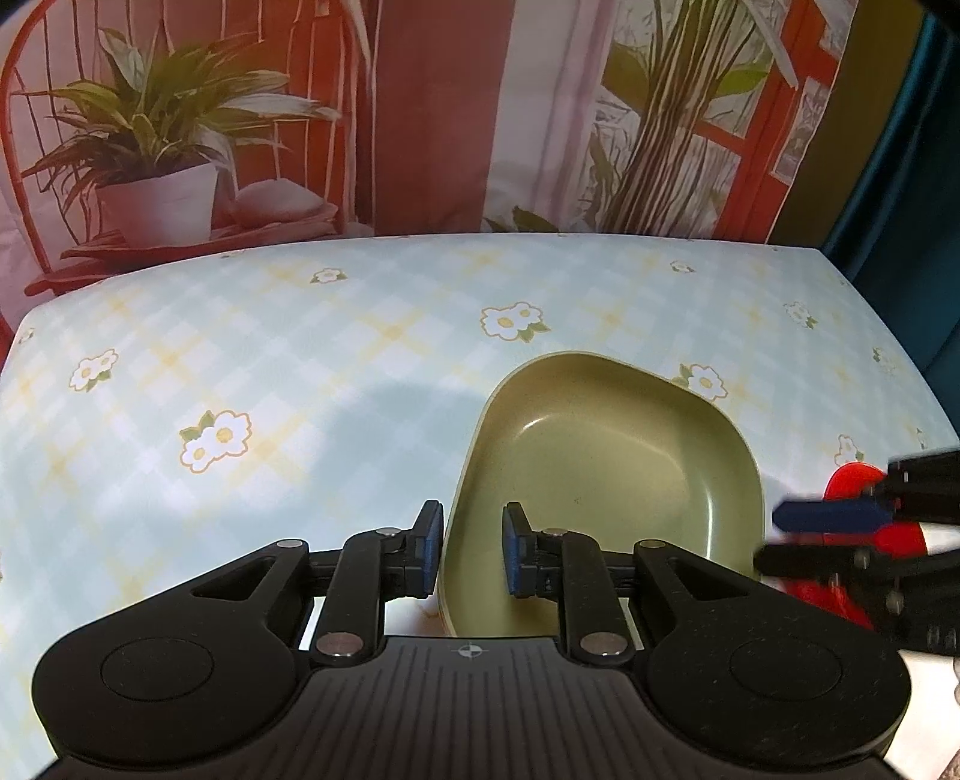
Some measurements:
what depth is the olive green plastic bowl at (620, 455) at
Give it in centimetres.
about 20.2 cm
